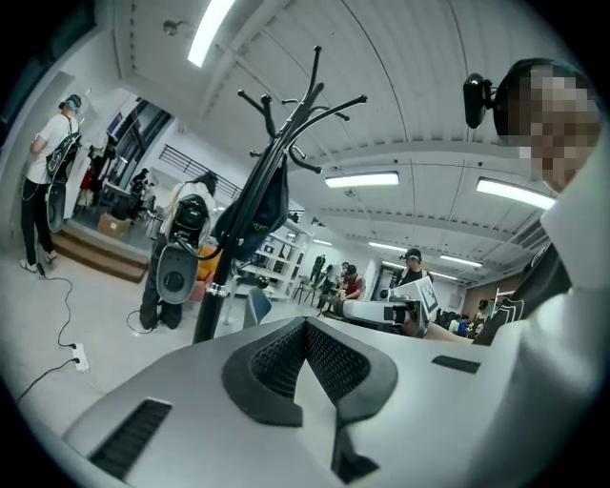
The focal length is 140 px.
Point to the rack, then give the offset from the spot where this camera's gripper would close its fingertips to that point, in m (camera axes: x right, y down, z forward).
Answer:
(276, 144), offset (-0.078, -0.307, 0.206)

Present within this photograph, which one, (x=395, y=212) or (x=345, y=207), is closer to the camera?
(x=395, y=212)

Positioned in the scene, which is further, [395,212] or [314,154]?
[395,212]

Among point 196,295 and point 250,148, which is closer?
point 196,295

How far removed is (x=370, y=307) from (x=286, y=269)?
12.212 ft

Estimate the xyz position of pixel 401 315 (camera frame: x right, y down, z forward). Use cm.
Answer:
(14.8, 10.9, 18.3)

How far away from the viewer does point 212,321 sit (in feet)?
0.916

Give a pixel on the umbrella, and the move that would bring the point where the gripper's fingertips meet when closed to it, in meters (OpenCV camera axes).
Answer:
(256, 204), offset (-0.117, -0.146, 0.201)

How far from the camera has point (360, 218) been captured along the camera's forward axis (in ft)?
11.768

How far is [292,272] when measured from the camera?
3.794m

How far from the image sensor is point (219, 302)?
0.942 ft

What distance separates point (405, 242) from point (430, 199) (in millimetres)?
2517

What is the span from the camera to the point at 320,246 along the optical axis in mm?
5044

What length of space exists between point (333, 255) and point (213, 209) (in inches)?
165.58

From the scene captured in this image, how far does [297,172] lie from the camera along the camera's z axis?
9.105 feet

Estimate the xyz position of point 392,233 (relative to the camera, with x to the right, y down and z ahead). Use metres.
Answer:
(2.653, -0.370, 3.979)

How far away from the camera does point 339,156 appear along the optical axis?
2.015 meters

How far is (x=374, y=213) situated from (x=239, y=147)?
11.659ft

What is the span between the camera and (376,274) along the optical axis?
15.463ft
